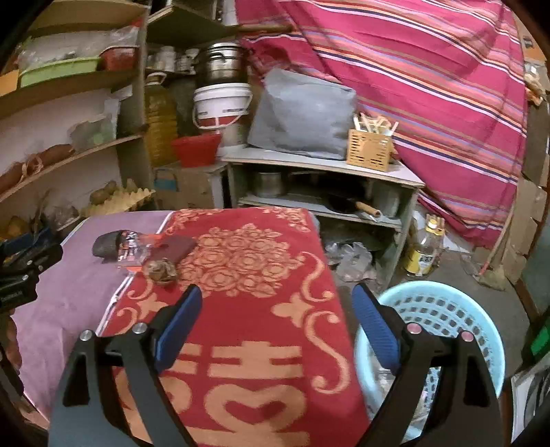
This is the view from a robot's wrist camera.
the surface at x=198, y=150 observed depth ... 31.4 inches
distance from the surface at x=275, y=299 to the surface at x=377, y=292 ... 31.9 inches
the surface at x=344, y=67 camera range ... 30.9 inches
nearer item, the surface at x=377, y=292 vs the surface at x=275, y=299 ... The surface at x=275, y=299
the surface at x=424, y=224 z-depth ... 39.7 inches
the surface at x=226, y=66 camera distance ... 30.5 inches
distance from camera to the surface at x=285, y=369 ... 7.5 inches
